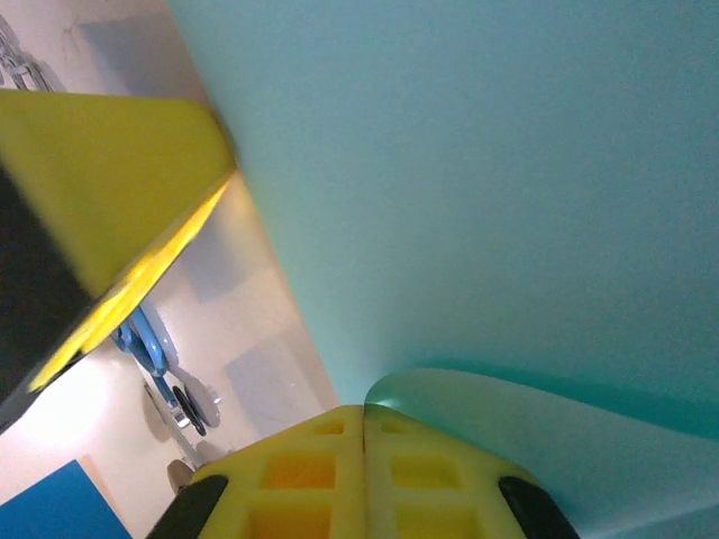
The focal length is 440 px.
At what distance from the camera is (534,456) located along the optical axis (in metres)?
0.067

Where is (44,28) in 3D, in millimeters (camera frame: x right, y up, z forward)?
(-125, 96, 175)

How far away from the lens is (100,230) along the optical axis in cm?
7.3

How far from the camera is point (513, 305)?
0.199 ft

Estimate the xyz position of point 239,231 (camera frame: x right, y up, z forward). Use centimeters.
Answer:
(-3.3, 1.0, 12.2)

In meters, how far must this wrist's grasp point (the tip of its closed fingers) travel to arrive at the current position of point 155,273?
0.063

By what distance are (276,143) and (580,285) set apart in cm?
6.0

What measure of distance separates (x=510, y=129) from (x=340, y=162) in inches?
1.25

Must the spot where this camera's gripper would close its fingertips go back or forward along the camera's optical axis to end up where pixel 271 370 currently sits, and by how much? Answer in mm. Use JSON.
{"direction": "forward", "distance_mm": 66}

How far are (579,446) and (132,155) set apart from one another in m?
0.086

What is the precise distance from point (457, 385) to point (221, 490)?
0.040 m

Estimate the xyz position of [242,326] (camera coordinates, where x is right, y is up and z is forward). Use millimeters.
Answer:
(-42, -21, 161)

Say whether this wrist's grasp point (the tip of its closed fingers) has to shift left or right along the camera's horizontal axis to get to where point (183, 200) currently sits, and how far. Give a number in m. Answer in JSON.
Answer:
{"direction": "left", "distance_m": 0.035}

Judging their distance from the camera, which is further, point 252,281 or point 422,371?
point 252,281

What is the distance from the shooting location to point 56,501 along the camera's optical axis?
0.616 metres

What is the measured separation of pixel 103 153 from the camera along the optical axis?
2.96 inches

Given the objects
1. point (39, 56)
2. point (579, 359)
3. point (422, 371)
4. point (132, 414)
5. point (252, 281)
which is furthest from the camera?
point (132, 414)

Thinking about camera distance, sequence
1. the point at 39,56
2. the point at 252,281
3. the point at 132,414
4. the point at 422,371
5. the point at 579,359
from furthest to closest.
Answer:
the point at 132,414 → the point at 39,56 → the point at 252,281 → the point at 422,371 → the point at 579,359

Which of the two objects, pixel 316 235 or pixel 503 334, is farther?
pixel 316 235

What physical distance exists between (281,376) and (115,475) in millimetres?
689

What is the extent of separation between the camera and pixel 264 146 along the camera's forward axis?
0.090m

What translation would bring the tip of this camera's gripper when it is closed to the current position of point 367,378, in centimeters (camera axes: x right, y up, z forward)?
(0.1, 0.8, 1.1)

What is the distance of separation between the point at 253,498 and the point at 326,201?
5.0 centimetres

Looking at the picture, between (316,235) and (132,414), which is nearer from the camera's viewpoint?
(316,235)

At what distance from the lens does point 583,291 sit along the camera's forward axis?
0.052m

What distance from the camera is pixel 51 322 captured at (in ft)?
0.234

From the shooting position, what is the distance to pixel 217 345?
0.203m
